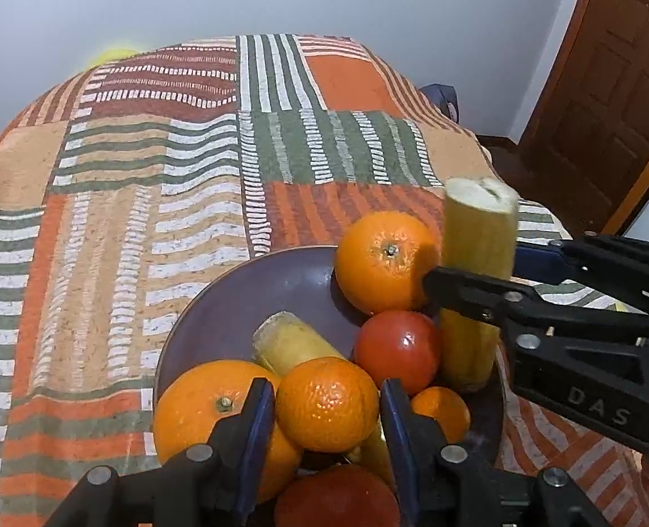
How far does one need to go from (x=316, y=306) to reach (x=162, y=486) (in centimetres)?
15.6

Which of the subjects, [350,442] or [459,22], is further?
[459,22]

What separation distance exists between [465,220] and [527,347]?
0.063 m

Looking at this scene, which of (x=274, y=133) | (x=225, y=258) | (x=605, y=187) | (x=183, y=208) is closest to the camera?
(x=225, y=258)

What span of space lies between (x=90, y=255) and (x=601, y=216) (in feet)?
6.956

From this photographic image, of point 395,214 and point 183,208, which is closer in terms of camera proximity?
point 395,214

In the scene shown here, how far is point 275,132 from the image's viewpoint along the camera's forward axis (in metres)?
0.348

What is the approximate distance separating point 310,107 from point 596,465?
1.470ft

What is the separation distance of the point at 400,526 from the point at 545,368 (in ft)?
0.364

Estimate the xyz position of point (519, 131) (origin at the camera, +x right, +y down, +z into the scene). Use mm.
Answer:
(1210, -866, 1819)

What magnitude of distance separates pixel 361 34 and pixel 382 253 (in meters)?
1.304

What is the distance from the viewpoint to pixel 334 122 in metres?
0.372

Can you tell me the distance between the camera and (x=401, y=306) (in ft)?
0.601

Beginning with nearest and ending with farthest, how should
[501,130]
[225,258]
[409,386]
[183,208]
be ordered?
[409,386] < [225,258] < [183,208] < [501,130]

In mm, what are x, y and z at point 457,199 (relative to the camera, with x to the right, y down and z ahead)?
(53, -27, 131)

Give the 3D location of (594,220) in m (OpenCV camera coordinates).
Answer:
(1.509, -0.288, 1.508)

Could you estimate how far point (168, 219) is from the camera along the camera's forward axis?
0.258m

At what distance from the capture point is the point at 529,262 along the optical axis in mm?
147

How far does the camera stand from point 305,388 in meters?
0.106

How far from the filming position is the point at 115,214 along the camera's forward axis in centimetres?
25.1

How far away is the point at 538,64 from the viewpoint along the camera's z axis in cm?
150.1

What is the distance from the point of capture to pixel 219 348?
0.182 metres

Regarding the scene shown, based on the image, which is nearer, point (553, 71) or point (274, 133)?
point (274, 133)
